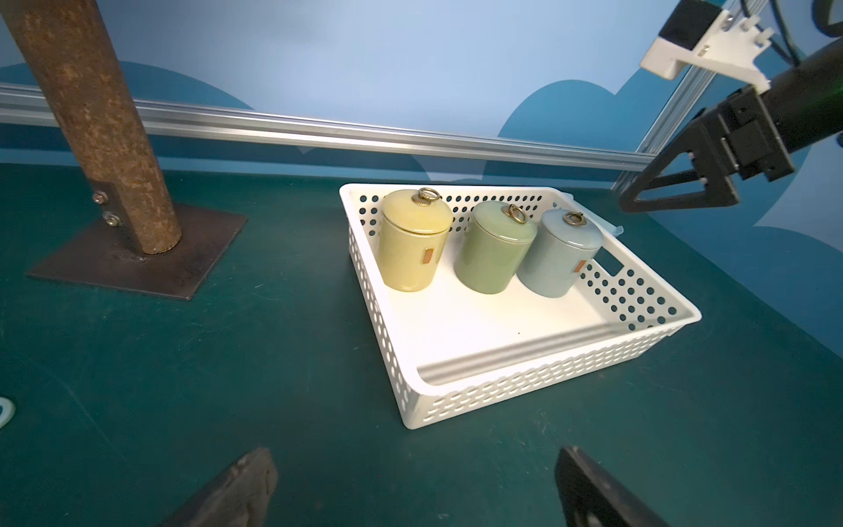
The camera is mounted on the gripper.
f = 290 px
how far ahead along the gripper direction is the pale blue tea canister at [569, 238]
Measure in cm.
Roughly 26.6 cm ahead of the tips.
Quick one: fingertip distance to the green canister at [502, 233] in cm?
About 26.3 cm.
What lateral offset do the fingertips have to make up to be aligned with the pale blue tea canister at [569, 238] in cm?
I'd say 17.9 cm to the right.
